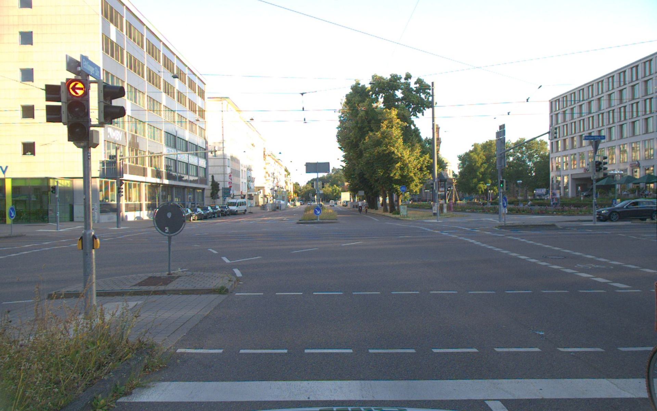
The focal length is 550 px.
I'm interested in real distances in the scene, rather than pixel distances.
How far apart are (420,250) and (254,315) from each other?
10.4 metres

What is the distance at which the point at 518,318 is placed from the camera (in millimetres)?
7724

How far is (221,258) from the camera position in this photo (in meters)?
15.9

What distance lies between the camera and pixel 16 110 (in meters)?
52.2

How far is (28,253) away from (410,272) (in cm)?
1392

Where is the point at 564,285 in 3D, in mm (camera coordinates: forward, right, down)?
(10738, 4489, 1541)

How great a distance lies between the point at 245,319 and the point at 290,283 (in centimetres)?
352

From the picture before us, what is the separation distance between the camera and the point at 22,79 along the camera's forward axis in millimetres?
52488

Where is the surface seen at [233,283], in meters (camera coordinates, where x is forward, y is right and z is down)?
(10.33, -1.88, 1.45)

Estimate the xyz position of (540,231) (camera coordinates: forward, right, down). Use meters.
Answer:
(24.30, 9.10, 1.22)

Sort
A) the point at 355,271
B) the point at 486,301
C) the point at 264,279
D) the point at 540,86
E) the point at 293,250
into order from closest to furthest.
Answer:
the point at 486,301 → the point at 264,279 → the point at 355,271 → the point at 293,250 → the point at 540,86

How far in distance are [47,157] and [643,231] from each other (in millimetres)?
49872

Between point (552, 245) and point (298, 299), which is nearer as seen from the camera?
point (298, 299)

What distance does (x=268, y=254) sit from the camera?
16830 millimetres

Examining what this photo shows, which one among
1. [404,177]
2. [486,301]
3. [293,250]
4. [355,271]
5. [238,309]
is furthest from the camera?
[404,177]

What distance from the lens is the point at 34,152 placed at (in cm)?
5680

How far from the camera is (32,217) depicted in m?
48.0

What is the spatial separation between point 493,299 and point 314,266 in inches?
221

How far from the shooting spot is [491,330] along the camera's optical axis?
6.99 meters

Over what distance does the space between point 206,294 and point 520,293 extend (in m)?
5.52

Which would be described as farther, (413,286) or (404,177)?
(404,177)

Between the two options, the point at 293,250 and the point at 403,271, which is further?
the point at 293,250

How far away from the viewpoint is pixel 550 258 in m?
15.1
